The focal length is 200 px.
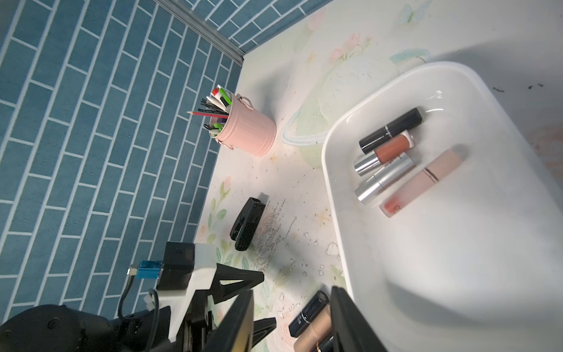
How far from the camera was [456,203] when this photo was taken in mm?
210

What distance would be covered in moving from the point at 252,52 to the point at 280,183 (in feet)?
1.530

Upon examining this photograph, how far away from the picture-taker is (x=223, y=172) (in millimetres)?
614

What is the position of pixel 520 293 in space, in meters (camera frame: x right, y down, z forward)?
(0.203, 0.093, 0.164)

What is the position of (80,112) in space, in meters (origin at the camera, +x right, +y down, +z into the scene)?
(-0.499, -0.148, 0.521)

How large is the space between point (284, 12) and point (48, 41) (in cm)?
55.2

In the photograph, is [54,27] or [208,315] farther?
[54,27]

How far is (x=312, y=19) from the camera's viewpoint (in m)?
0.480

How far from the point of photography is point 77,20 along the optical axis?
50.5 cm

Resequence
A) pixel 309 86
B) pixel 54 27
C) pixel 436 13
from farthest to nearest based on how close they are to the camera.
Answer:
pixel 54 27
pixel 309 86
pixel 436 13

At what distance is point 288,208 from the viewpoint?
38.6 cm

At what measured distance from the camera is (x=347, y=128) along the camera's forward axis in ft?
0.911

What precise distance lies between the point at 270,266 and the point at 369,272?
0.193 m

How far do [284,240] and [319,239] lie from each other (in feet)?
0.253

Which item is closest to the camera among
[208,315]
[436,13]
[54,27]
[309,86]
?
[208,315]

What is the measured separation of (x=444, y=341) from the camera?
0.190 metres

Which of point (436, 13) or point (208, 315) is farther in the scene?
point (436, 13)

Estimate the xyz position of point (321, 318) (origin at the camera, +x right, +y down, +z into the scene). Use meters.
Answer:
(0.055, 0.181, 0.271)

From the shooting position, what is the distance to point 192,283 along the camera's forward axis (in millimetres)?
182

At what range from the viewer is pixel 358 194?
0.272 meters

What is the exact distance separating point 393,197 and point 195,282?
0.234 m

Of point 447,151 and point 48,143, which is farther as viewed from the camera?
point 48,143

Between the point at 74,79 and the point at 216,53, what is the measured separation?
394mm
